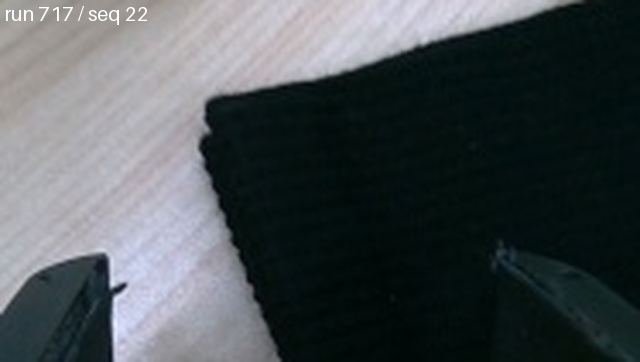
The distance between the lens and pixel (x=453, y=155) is 5.7in.
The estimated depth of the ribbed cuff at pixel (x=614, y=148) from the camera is 5.8in.
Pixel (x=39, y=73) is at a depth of 5.7in.
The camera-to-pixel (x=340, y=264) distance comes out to 5.4in.
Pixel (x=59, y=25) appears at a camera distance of 5.8in.
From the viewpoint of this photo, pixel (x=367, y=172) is 5.6in away.
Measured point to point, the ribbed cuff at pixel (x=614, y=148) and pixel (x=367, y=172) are 1.8in apart.
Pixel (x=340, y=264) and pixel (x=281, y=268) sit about 0.4in from each other.
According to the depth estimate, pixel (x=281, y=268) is 5.3in from the camera.
